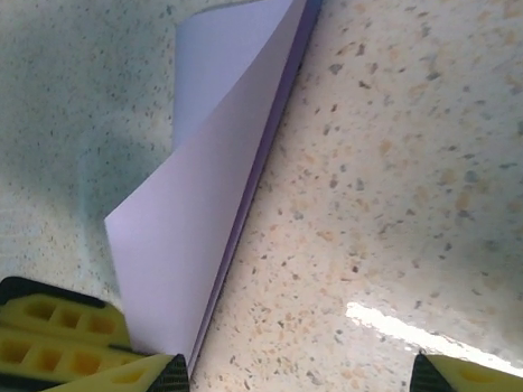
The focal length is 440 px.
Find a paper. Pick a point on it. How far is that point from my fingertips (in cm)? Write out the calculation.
Where the fingertips would meet: at (299, 376), depth ~ 9.3 cm
Paper: at (173, 234), depth ~ 14.1 cm
Forward = object depth - fingertip depth = 14.1 - 9.3 = 4.8 cm
Right of the fingertips ~ -4.0 cm
Down from the fingertips ~ -2.8 cm
Distance = sqrt(forward**2 + right**2 + down**2) = sqrt(4.8**2 + (-4.0)**2 + (-2.8)**2) = 6.8 cm
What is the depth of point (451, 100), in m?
0.110
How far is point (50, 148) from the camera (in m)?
0.298
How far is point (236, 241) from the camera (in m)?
0.168
